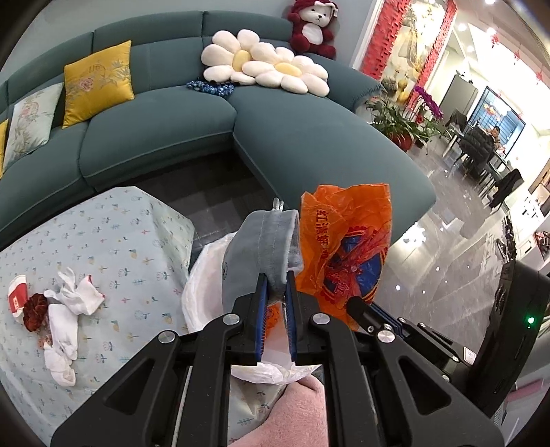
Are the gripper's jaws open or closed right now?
Nearly closed, gripping something
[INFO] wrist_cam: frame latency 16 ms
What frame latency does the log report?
16 ms
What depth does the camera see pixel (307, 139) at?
Roughly 696 millimeters
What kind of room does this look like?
A living room
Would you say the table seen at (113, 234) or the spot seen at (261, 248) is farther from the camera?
The table
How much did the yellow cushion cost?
I can't tell the cushion's price from a photo.
